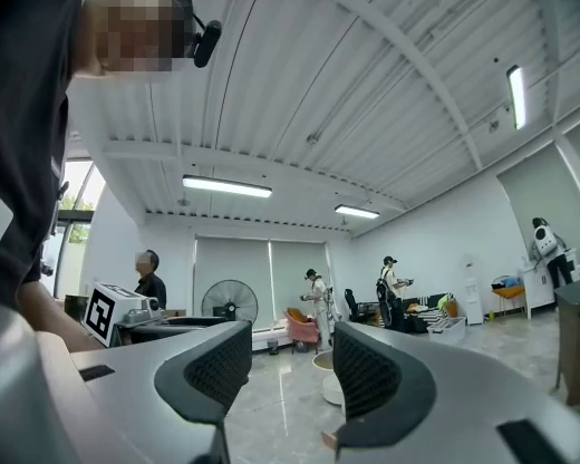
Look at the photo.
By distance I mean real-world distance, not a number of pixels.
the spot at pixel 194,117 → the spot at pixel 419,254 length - 183 inches
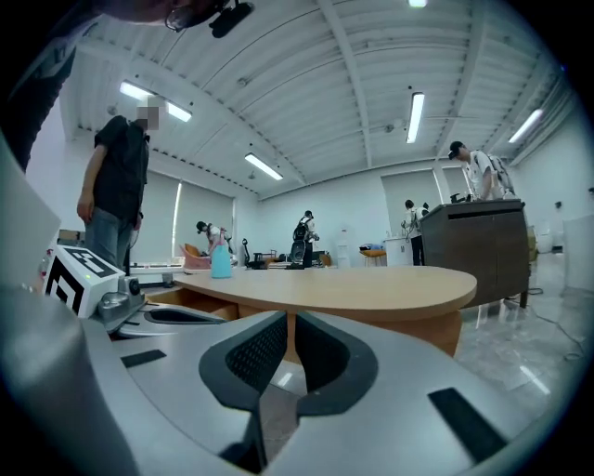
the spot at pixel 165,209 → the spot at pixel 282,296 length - 151 inches
